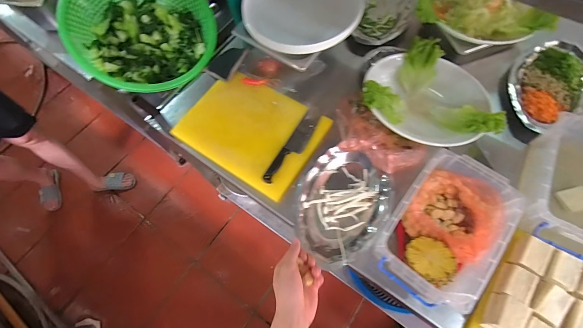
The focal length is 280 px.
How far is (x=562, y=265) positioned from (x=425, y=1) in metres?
0.74

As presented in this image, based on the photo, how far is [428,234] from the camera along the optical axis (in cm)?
66.4

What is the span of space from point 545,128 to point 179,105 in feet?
3.60

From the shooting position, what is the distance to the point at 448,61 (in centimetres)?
85.8

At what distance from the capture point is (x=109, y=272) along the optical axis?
1485 millimetres

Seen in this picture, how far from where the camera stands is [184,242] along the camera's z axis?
5.170 feet

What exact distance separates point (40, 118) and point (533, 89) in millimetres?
2809

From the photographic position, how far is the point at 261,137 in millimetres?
821

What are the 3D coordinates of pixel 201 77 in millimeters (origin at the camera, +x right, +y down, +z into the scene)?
(-308, -295, 944)

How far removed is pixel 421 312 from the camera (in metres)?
0.65

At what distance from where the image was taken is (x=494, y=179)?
63.1 cm

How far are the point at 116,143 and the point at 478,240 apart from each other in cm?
189.0

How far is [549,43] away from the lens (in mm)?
870

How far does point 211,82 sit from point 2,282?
151.2cm

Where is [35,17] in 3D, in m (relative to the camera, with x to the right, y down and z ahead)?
(-0.969, -0.553, 1.048)

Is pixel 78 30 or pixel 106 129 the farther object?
pixel 106 129

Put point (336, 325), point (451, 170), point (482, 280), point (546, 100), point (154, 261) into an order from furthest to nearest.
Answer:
point (154, 261), point (336, 325), point (546, 100), point (451, 170), point (482, 280)

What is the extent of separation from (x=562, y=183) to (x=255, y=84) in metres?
0.94

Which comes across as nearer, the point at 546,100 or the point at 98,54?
the point at 546,100

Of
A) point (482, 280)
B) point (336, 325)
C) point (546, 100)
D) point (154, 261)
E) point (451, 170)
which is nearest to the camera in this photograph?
point (482, 280)

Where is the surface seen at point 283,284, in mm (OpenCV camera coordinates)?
(-13, 190, 435)

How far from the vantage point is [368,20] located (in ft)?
3.25

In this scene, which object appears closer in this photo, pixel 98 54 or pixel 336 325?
pixel 98 54
